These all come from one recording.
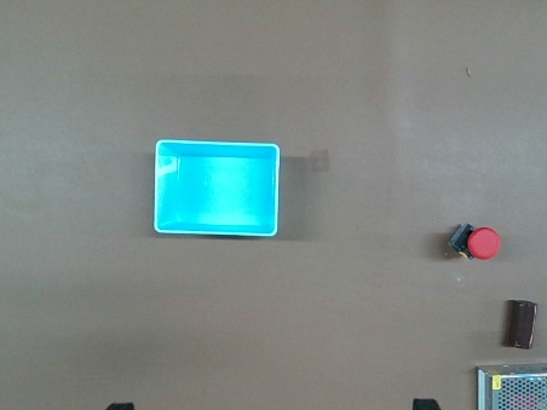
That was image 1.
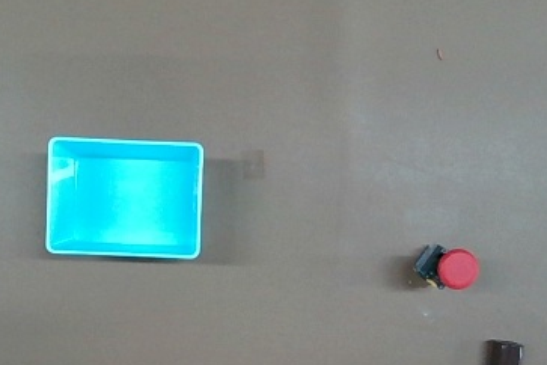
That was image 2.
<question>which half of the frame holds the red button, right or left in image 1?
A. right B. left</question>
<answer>A. right</answer>
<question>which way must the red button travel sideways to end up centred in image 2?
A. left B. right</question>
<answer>A. left</answer>
